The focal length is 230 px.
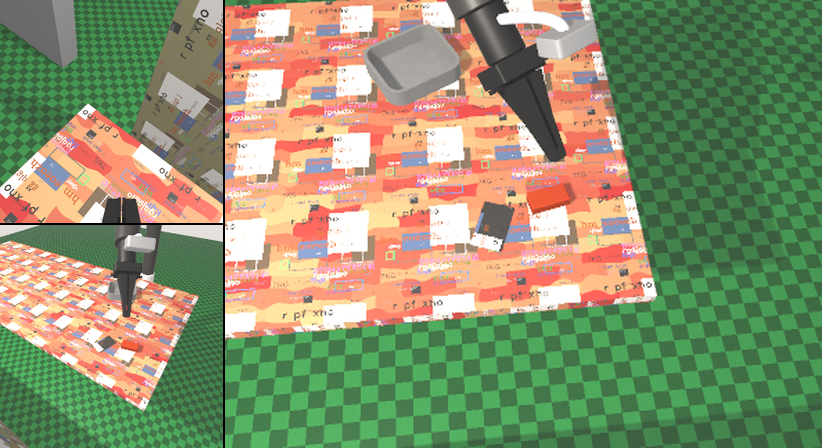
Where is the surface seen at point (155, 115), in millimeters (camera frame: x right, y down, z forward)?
(176, 16, 931)

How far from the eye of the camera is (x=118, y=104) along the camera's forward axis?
1.371 meters

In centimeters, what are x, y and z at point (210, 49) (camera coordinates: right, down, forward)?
(24.5, -15.2, 56.2)

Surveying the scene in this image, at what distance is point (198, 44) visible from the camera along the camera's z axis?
0.575 meters

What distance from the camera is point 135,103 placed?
1386 millimetres

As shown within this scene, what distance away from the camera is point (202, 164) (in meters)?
0.950

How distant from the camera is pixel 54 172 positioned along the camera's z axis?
365 millimetres

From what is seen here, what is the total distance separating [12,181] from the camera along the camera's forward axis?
14.00 inches

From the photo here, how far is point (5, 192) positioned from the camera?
0.348 metres

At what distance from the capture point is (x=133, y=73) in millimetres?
1493

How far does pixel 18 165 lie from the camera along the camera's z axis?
1.166 metres
